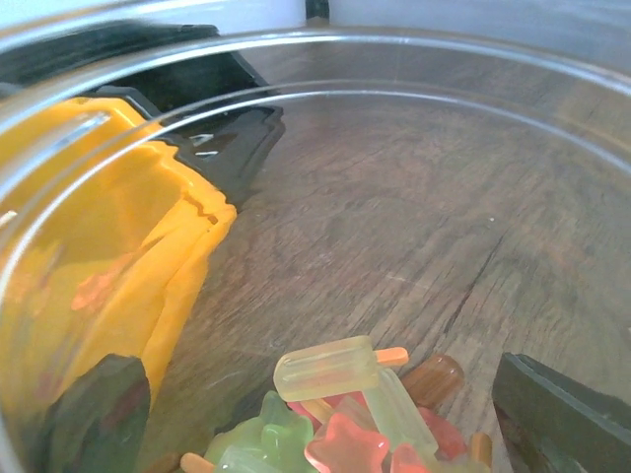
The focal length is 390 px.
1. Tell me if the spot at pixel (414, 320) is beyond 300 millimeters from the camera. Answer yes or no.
No.
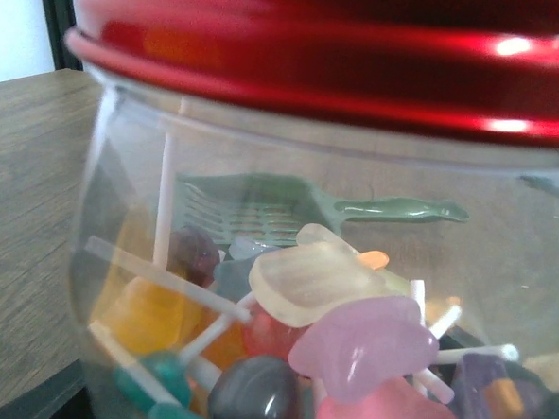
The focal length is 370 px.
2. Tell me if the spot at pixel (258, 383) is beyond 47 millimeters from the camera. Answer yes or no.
Yes.
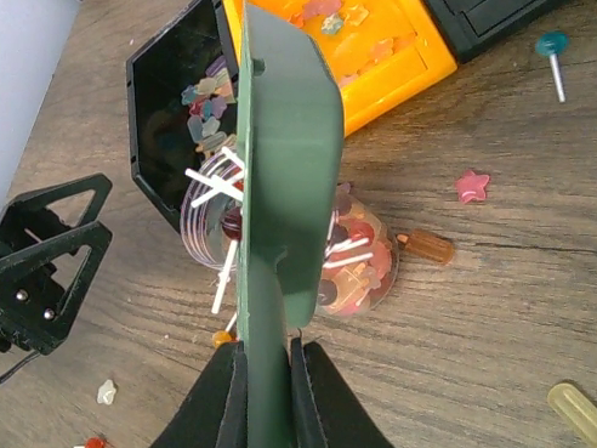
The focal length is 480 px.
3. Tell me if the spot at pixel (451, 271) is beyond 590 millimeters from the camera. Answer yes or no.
No.
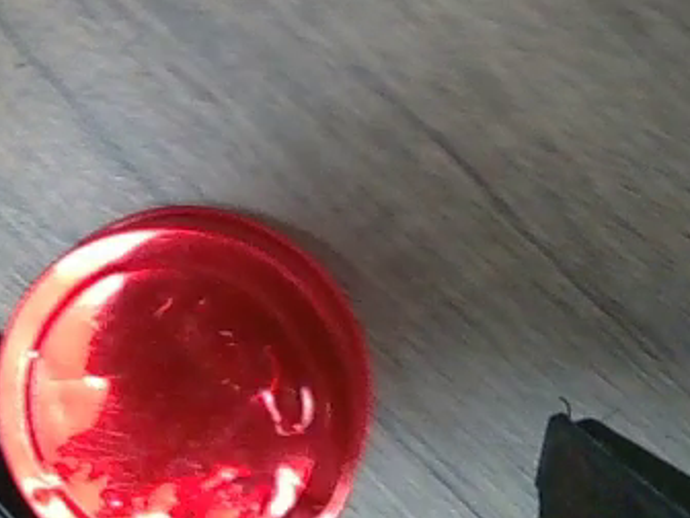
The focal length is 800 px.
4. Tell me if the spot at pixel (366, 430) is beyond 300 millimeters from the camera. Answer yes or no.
No.
